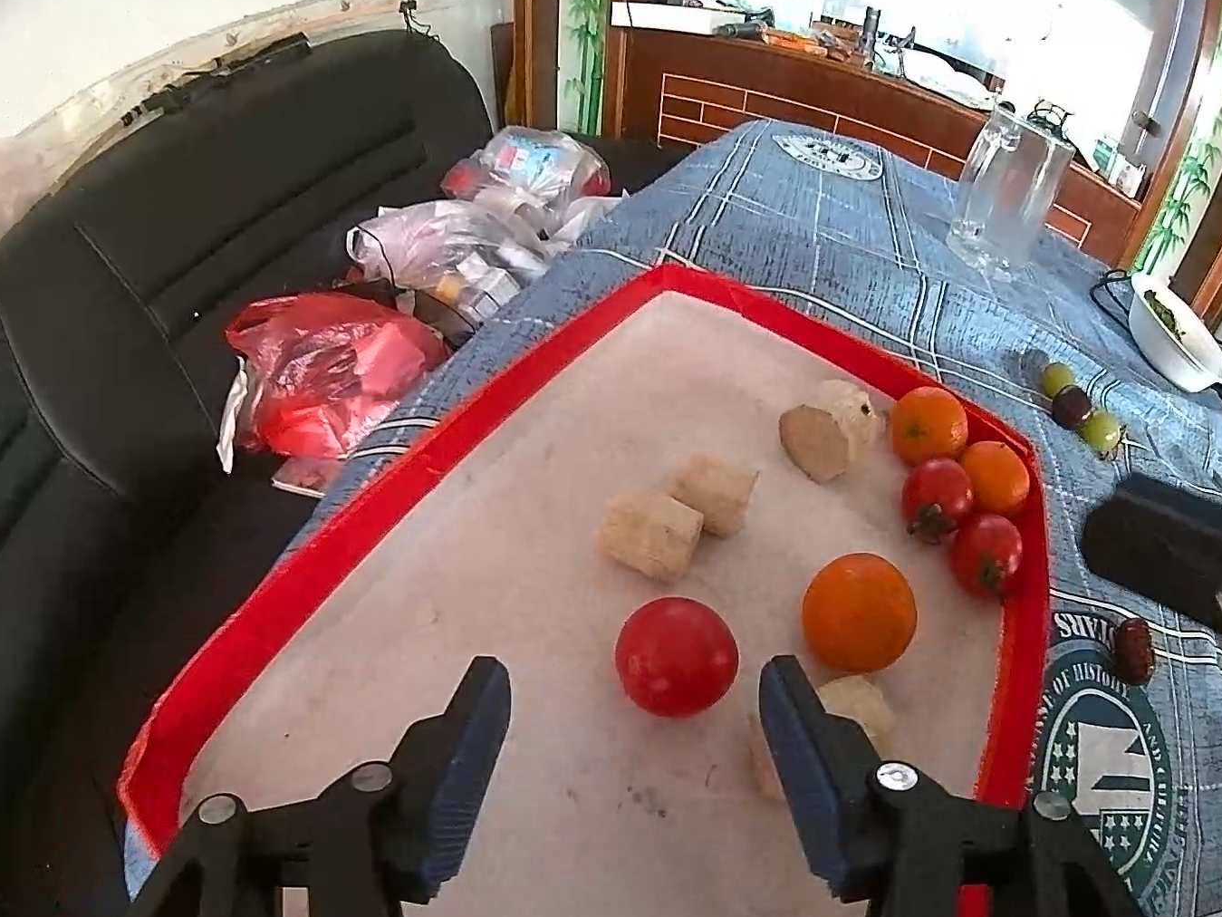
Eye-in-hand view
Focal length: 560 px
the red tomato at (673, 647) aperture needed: 30 millimetres
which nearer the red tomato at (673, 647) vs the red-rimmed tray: the red tomato
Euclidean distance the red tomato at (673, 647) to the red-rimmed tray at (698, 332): 167 millimetres
